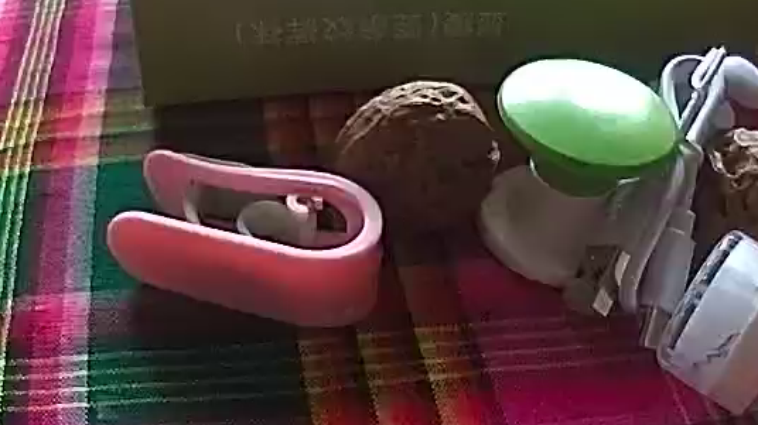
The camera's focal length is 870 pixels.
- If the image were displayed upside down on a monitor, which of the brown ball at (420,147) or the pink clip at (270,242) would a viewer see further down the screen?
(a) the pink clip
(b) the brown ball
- b
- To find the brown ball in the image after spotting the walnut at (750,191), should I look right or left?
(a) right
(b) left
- b
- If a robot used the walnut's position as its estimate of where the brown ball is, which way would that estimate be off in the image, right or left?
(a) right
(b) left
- a
